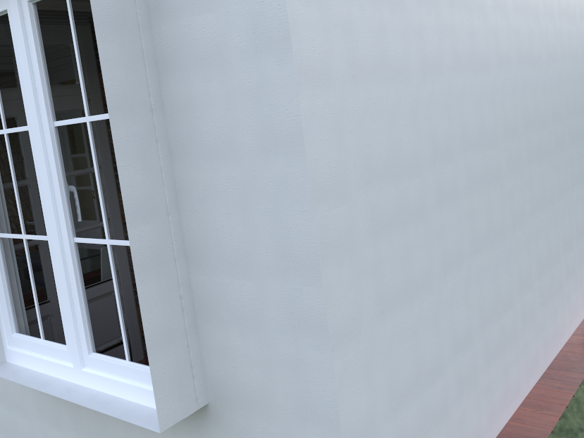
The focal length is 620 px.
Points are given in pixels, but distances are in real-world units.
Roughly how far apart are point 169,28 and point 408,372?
5.64 feet

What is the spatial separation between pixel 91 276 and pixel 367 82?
10.6 ft

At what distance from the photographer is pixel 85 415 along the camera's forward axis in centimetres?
344

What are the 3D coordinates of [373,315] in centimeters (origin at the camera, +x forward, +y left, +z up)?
(246, -32, -38)

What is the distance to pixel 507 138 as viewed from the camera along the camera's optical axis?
3.58 meters

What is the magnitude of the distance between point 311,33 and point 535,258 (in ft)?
8.21

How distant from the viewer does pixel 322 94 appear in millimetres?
2189

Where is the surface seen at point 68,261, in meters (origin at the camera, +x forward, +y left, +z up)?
(2.99, 1.05, -0.20)

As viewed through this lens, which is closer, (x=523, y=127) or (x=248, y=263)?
(x=248, y=263)

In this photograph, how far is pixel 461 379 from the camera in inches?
122

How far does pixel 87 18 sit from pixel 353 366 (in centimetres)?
352

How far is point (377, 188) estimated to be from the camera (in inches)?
97.6

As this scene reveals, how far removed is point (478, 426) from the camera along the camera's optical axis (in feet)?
10.6

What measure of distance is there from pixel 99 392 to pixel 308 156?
1658 mm

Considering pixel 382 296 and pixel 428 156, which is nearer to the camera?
pixel 382 296

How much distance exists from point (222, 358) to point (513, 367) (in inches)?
73.6

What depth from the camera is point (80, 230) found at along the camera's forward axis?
4.77 metres

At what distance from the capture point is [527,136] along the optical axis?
3.85 meters

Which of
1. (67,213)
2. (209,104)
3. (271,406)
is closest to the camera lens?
(209,104)

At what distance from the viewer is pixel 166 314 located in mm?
2562

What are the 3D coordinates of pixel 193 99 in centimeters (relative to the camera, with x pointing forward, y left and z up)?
(240, 38, 46)

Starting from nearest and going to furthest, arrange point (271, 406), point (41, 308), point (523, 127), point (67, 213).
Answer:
point (271, 406) < point (67, 213) < point (523, 127) < point (41, 308)

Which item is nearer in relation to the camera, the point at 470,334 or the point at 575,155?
the point at 470,334
